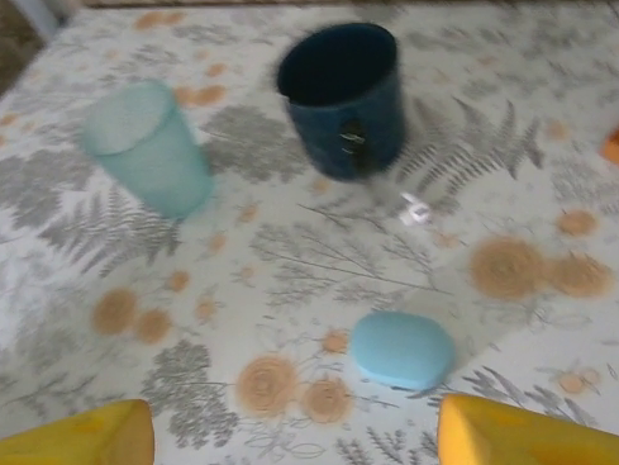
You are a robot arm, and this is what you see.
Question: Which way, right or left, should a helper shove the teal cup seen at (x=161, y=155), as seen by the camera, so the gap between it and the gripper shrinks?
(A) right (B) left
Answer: (A) right

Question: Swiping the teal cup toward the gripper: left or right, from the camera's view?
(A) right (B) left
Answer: (A) right

